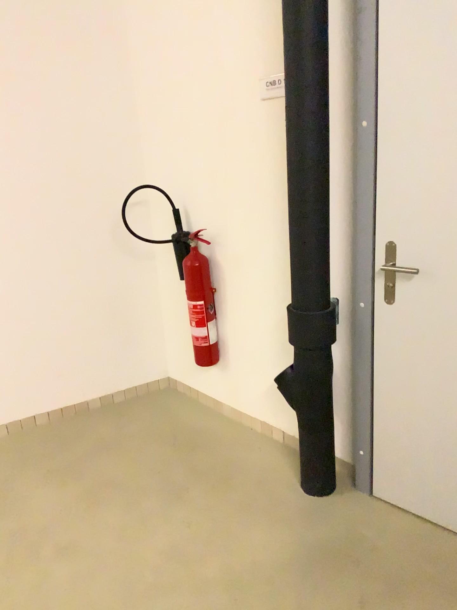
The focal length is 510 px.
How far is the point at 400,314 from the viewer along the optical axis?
182 centimetres

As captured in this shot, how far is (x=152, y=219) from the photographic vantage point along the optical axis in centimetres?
291

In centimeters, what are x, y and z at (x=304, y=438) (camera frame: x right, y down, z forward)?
(32, 57, 207)

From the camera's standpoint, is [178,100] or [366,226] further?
[178,100]

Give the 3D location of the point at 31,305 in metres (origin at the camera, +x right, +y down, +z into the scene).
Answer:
(-1.06, 0.04, 2.72)

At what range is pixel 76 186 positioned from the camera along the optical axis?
107 inches

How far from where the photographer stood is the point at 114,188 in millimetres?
2826

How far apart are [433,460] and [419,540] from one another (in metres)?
0.31

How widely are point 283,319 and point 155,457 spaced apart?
37.4 inches

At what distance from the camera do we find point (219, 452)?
8.23ft

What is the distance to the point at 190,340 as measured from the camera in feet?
8.71

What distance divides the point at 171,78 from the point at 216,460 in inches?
73.9

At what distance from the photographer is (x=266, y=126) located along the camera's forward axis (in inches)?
83.4

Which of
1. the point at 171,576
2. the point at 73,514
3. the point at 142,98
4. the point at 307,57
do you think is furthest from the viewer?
the point at 142,98

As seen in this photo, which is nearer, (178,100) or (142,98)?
(178,100)

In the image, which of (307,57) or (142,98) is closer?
(307,57)

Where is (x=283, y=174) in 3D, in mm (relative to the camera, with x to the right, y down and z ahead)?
(231, -515, 2096)

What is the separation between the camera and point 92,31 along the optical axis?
2584mm

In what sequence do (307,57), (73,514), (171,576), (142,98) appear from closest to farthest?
(307,57) → (171,576) → (73,514) → (142,98)

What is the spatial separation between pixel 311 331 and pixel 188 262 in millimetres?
870

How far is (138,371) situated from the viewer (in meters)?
3.14

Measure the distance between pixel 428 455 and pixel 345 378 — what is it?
0.44m

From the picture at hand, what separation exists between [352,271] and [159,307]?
140 cm
